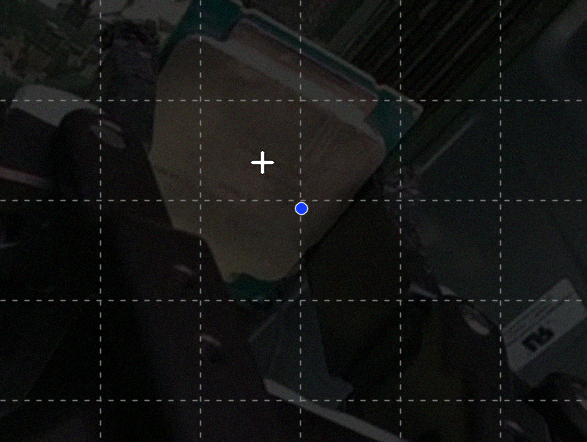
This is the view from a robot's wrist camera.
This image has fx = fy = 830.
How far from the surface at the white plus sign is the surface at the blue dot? Straight line: 1.2 centimetres.
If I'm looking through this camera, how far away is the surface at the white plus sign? The camera is 14.6 centimetres from the surface at the white plus sign.
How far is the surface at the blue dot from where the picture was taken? Estimated at 15.3 centimetres.
